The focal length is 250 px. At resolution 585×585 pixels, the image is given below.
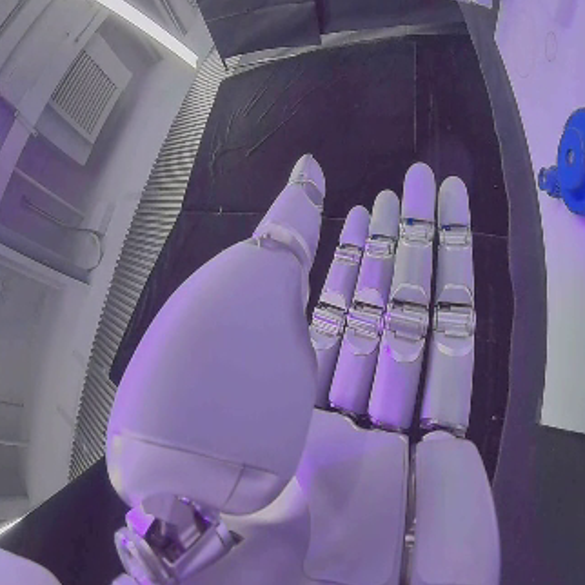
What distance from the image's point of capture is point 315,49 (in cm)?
102.9

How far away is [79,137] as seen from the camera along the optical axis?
1.413m

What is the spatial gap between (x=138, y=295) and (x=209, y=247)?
1.756 feet

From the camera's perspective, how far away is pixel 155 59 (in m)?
1.807

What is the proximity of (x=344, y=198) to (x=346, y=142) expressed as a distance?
19.8 cm

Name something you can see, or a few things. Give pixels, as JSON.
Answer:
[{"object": "gear", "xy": [580, 162]}]

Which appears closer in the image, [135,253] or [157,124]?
[135,253]

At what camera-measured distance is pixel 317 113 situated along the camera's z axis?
91.9 centimetres

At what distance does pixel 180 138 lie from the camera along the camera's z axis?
133.1cm

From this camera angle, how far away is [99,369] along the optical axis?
1192 mm

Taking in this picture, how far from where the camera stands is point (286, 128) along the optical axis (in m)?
0.962

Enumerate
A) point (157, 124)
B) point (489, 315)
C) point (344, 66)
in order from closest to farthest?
point (489, 315)
point (344, 66)
point (157, 124)

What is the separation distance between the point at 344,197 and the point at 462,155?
42.7 cm

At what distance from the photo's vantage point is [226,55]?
1136 mm

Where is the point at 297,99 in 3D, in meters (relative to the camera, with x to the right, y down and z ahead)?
(0.029, -0.704, 0.983)

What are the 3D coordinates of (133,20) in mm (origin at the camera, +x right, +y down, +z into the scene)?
(-1091, -1495, 1055)

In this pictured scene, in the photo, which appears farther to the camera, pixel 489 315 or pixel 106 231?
pixel 106 231

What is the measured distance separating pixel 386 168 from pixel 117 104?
2317 millimetres
